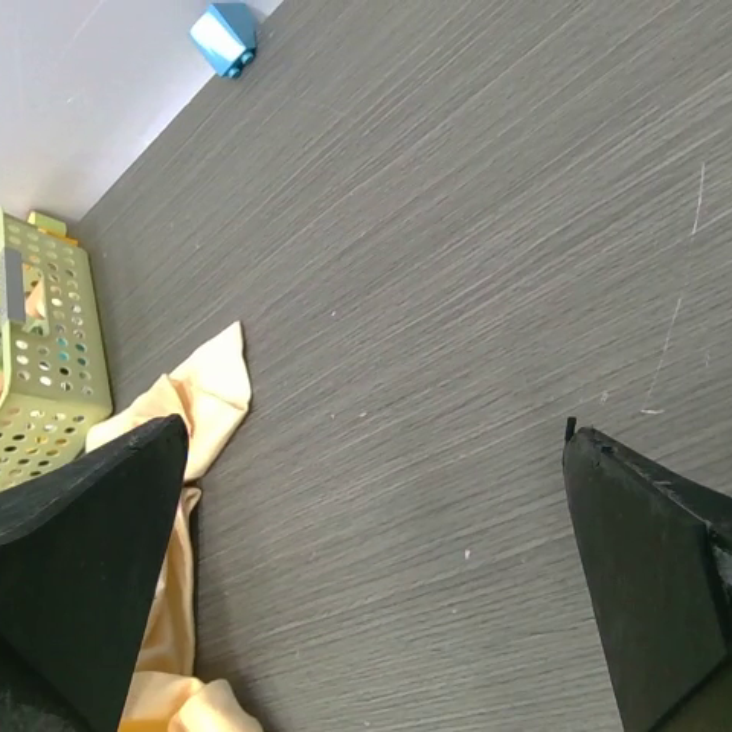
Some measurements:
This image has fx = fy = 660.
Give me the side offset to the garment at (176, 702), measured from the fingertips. Left: 10 cm
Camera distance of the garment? 33 cm
